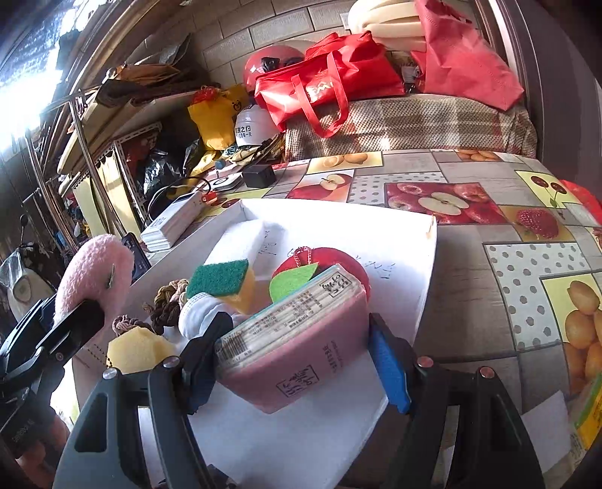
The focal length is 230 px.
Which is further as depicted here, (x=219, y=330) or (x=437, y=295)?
(x=437, y=295)

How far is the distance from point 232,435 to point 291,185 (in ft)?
1.312

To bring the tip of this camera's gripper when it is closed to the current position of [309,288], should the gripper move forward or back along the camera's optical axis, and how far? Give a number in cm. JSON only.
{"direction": "back", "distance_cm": 2.9}

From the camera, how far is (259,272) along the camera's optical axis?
23.4cm

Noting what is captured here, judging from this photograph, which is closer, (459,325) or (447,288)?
(459,325)

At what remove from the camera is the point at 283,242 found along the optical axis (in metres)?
0.266

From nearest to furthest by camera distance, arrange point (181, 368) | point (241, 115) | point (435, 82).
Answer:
point (181, 368)
point (435, 82)
point (241, 115)

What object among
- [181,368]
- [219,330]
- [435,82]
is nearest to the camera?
[181,368]

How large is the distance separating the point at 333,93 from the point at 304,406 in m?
0.608

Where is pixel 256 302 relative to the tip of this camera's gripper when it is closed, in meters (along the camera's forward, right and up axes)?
(0.061, -0.036, -0.003)

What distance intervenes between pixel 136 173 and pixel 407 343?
117.1 centimetres

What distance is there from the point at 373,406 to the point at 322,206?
184 millimetres

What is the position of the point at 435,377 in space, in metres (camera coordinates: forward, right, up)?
(0.061, 0.046, -0.041)

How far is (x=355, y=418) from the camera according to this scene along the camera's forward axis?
0.107m

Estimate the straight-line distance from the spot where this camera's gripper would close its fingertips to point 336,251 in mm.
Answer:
56

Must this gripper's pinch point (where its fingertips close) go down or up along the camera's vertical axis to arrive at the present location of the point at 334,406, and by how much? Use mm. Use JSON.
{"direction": "down", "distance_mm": 53}

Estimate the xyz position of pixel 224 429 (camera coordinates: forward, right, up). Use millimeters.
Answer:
(114, -48, -113)

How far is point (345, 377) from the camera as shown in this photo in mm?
130

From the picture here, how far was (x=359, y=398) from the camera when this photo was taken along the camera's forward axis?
4.56 inches

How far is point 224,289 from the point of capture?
6.84 inches

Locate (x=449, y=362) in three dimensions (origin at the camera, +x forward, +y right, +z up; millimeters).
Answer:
(116, 99, -70)

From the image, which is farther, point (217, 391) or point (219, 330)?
point (217, 391)

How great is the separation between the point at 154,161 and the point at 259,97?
57.8 centimetres

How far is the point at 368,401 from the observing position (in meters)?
0.112

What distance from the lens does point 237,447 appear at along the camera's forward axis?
102 mm

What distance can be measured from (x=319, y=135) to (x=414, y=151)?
27.1 centimetres

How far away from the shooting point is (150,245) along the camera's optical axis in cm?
35.9
